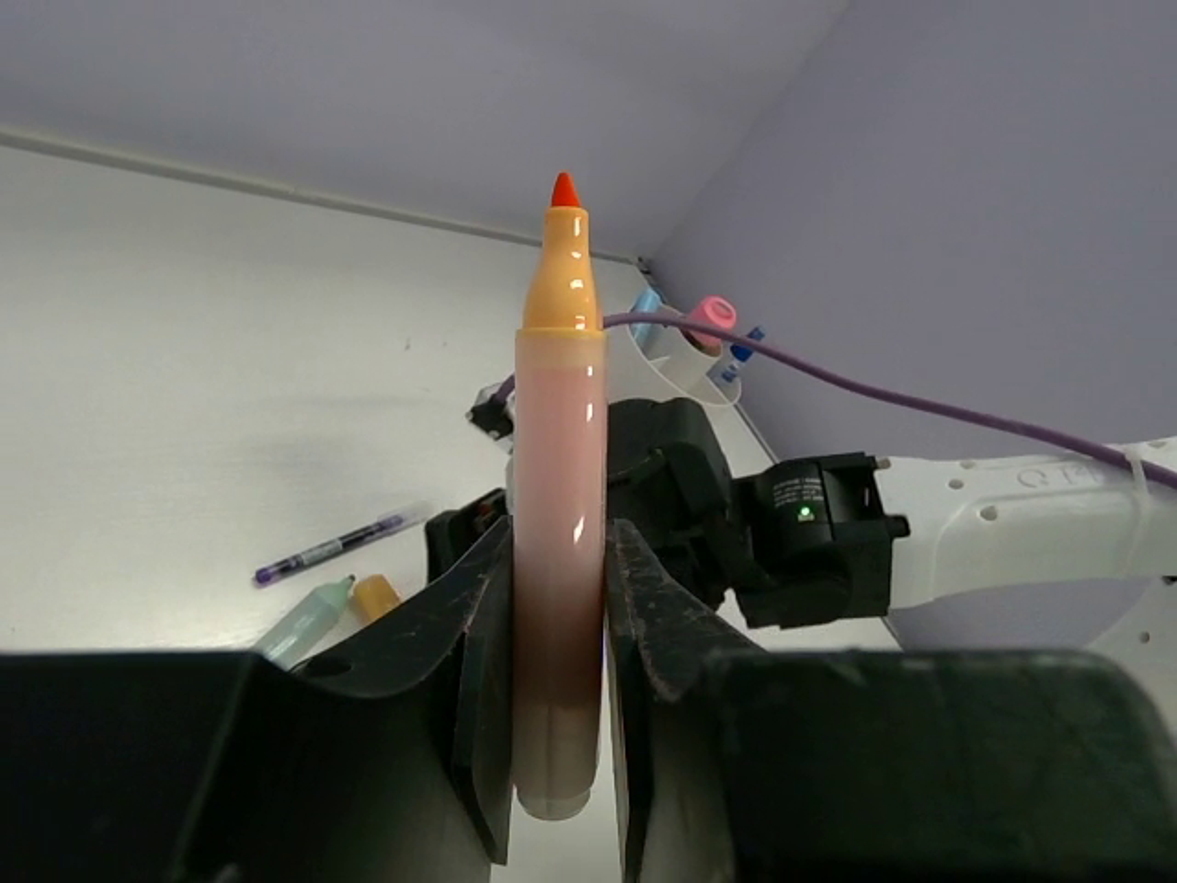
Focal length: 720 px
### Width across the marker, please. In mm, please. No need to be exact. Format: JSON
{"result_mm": 15}

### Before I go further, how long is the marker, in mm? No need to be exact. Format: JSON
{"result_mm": 106}

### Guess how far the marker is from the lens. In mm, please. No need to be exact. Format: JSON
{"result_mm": 112}

